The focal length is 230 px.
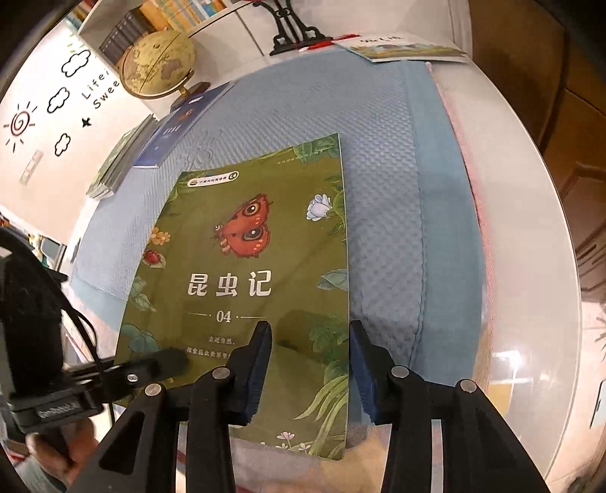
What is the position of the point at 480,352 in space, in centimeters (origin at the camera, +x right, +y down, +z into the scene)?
(10.8, 5.2, 10.8)

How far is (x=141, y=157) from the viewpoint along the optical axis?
388mm

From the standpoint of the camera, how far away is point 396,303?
138 mm

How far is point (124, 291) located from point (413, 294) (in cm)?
32.6

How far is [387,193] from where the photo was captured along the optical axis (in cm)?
16.2

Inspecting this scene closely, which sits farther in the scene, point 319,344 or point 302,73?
point 302,73

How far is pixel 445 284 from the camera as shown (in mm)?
131

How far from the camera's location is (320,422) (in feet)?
0.359

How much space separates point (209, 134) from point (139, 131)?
31.7cm

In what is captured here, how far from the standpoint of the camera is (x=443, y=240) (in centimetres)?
13.7

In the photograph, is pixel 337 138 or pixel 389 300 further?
pixel 337 138

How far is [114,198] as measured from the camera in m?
0.374

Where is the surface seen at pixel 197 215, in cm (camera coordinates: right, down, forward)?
(-10.6, -5.0, 20.6)

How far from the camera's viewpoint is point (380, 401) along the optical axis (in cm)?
6.8

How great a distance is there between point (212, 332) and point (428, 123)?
0.873 ft

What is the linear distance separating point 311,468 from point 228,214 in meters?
0.210

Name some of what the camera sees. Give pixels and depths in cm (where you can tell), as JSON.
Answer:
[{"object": "globe", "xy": [159, 65]}, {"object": "blue book", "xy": [178, 126], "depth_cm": 36.9}, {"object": "black stand", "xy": [294, 30]}]
